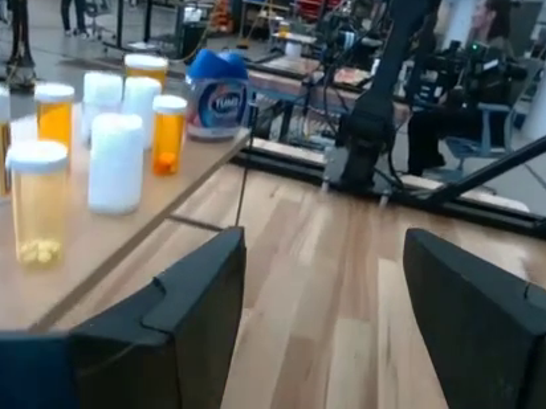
Q1. Would a coin placed midway between the white bottle at <115, 166> and the white cap at <33, 156> be on the right of the white cap at <33, 156> in the photo?
A1. Yes

Q2. Suppose the picture is rotated 270 degrees clockwise. Is the white bottle at <115, 166> then in the bottom or top half?
A2. Bottom

Q3. If the white cap at <33, 156> gets towed away from the middle of the image, which side goes last, right or left?
A3. Right

